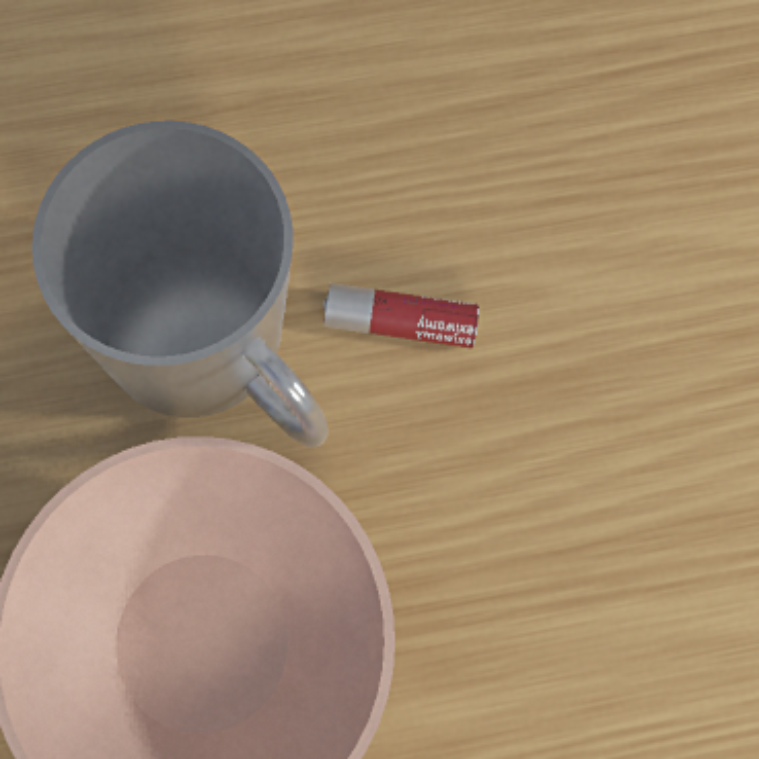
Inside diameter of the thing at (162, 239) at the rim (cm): 9.2
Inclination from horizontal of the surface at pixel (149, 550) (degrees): 40
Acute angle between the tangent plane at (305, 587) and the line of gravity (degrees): 48
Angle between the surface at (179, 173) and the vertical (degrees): 3
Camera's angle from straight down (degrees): 14
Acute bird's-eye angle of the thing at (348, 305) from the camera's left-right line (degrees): 8
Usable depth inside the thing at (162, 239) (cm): 12.1
